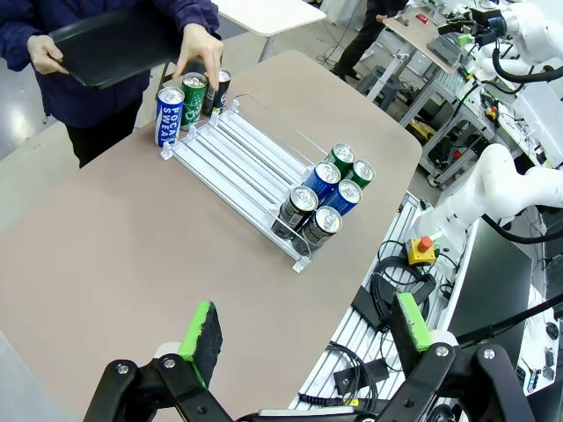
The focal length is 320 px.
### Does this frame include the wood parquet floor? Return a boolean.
false

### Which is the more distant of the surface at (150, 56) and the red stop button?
the red stop button

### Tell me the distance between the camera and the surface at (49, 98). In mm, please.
roughly 644 millimeters

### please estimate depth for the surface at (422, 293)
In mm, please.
roughly 835 millimeters

